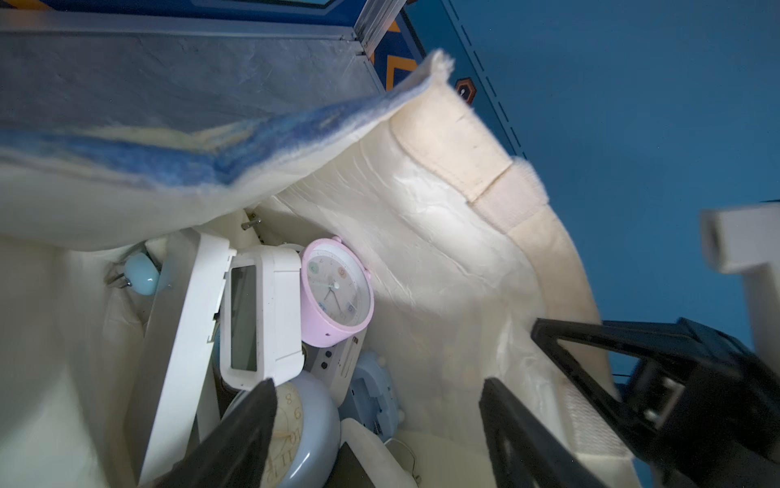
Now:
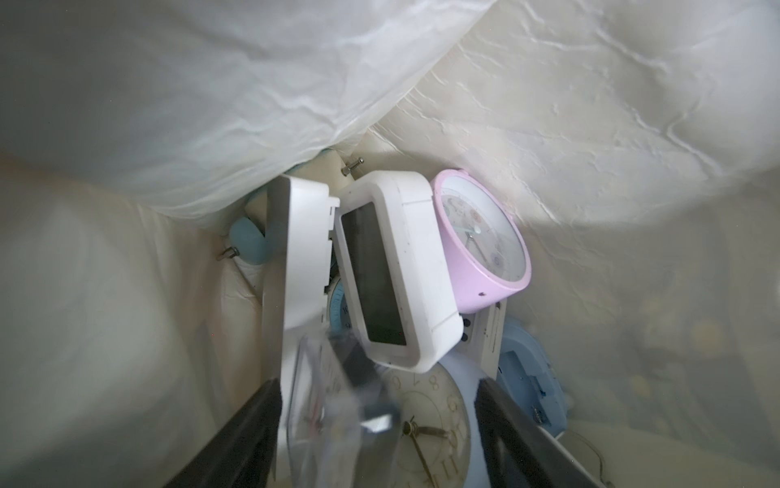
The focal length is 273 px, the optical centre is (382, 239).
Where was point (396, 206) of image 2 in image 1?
[264, 269]
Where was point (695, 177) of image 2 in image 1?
[457, 272]
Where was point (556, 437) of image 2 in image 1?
[384, 442]
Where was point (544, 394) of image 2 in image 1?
[380, 411]
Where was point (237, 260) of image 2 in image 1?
[127, 289]
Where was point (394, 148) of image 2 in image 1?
[289, 210]
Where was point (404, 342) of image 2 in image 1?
[255, 368]
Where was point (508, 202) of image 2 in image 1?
[369, 265]
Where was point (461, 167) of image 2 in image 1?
[336, 235]
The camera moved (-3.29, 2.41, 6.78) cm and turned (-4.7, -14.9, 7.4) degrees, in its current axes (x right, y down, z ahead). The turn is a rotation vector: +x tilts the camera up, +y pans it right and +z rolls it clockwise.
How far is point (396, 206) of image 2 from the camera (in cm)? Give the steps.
In image 1: (264, 269)
Lens distortion: small
Without the rotation = (264, 269) rotated by (4.7, 14.9, -7.4) degrees = (345, 255)
Shift in x = 345 − 396 = -51 px
Pixels from centre = 345 − 382 = -37 px
Depth = (focal length × move right − pixels from centre × move ahead) / shift = (273 × (-3.29) − (-37) × 6.78) / (-51) = (-898.17 − (-250.86)) / (-51) = -647.31 / (-51) = 12.7 cm
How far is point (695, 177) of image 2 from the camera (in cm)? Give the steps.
In image 1: (457, 272)
Lens distortion: small
Without the rotation = (457, 272) rotated by (4.7, 14.9, -7.4) degrees = (543, 236)
Shift in x = 543 − 695 = -152 px
Pixels from centre = 543 − 382 = 161 px
Depth = (focal length × move right − pixels from centre × move ahead) / shift = (273 × (-3.29) − 161 × 6.78) / (-152) = (-898.17 − 1091.58) / (-152) = -1989.75 / (-152) = 13.1 cm
